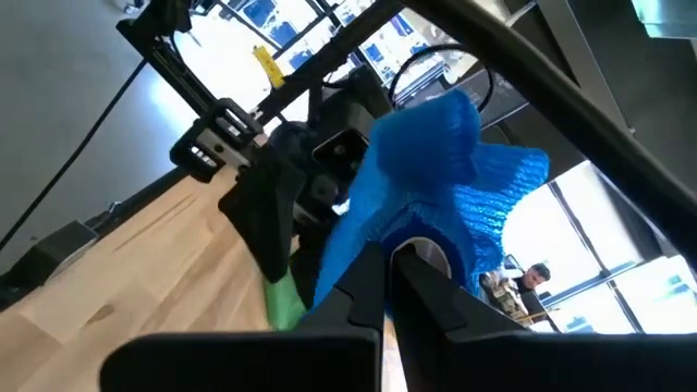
From where this photo was taken, how far away is the blue bandage @ (405, 222)? Round it.
10 centimeters
From the viewpoint of this shot, is point (313, 75) under 100 centimeters away? Yes or no?
Yes
Which lies at a shorter distance from the camera: point (19, 342) or point (11, 94)?
Point (19, 342)
Point (123, 331) or point (142, 122), farther from camera?
Point (142, 122)
Estimate depth: point (463, 235). Round it.
11 centimeters
So how far away from us is point (277, 310) in this picture? Round it.
55 centimeters
need distance point (19, 342) to the blue bandage @ (405, 222)
Round it.
36 centimeters
